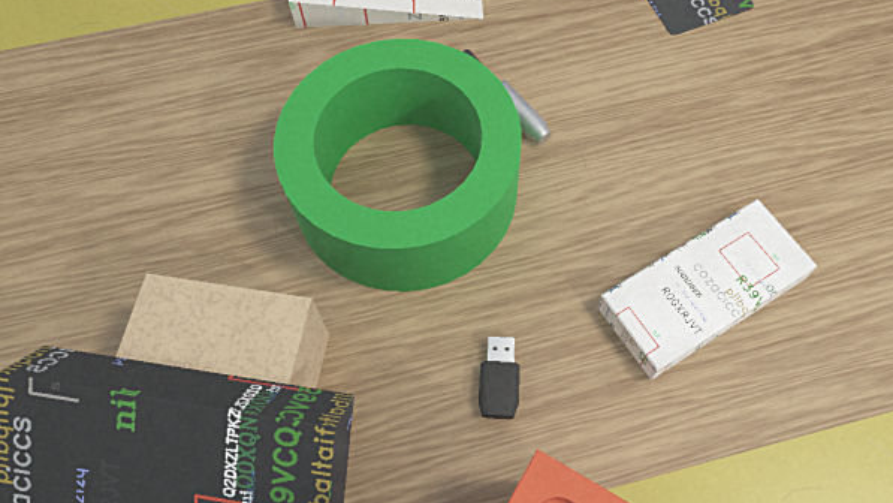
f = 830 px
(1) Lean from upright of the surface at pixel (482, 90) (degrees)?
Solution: about 90°
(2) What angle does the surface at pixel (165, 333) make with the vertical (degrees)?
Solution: about 90°
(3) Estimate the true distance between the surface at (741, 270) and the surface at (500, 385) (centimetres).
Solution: about 12.2 centimetres
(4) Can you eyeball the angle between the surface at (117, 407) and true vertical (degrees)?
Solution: about 51°
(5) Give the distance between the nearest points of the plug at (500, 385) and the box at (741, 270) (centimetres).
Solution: about 4.3 centimetres
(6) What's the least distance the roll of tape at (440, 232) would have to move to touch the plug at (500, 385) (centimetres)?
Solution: about 3.4 centimetres
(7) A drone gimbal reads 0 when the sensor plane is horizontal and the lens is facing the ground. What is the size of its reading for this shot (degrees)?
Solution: about 25°
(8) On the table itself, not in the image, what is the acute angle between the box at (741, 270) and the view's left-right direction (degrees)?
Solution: about 31°
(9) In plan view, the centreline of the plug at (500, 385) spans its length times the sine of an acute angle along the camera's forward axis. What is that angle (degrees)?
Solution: about 86°
